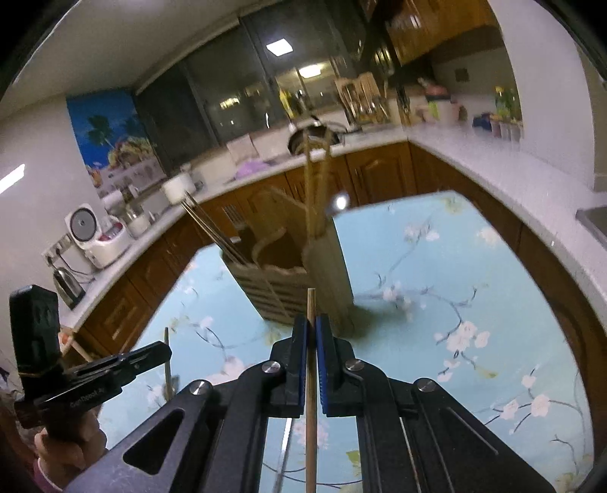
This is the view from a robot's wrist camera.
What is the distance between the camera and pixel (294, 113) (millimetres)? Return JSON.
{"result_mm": 1474}
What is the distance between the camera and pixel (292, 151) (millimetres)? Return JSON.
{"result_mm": 1298}
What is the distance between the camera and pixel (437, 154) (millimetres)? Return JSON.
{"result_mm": 667}
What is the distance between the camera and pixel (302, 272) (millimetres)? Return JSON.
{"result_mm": 241}
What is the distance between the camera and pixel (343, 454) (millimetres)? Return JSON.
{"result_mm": 169}
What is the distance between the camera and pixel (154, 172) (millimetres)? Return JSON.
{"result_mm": 1830}
